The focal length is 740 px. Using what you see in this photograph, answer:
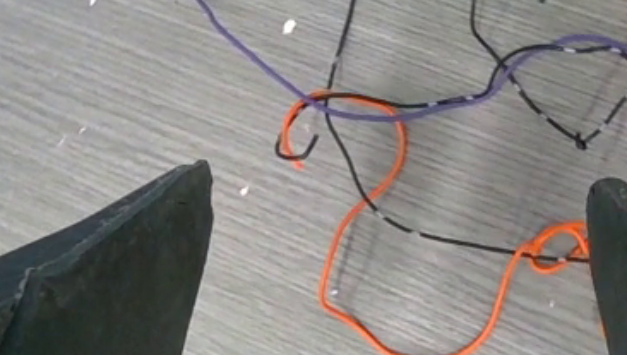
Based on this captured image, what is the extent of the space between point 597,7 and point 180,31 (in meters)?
0.152

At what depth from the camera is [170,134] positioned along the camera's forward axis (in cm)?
28.8

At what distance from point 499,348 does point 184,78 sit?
15.1 centimetres

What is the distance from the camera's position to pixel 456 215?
10.10 inches

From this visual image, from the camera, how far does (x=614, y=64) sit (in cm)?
23.5

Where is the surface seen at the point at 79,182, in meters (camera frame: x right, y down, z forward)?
(-0.089, 0.001, 0.301)

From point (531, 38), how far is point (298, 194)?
0.328 feet

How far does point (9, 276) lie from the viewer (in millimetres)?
97

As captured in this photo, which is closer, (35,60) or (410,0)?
(410,0)

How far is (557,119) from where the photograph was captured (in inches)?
9.56

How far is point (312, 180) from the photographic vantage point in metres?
0.272

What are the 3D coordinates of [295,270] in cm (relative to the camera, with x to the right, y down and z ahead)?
(-0.6, 3.3, 27.6)

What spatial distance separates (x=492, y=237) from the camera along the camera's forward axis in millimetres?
253

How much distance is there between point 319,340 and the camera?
276 mm

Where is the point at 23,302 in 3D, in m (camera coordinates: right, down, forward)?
(-0.032, 0.014, 0.088)

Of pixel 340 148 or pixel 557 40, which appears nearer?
pixel 557 40

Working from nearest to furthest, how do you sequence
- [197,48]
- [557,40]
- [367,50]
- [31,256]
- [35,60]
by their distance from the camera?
[31,256]
[557,40]
[367,50]
[197,48]
[35,60]

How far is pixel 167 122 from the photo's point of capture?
28.8 centimetres

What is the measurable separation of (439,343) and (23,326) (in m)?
0.197

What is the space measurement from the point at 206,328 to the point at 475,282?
0.102m

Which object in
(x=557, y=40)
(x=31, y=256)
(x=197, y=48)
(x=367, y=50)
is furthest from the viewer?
(x=197, y=48)

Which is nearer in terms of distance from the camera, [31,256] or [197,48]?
[31,256]

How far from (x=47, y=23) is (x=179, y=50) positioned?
57 mm
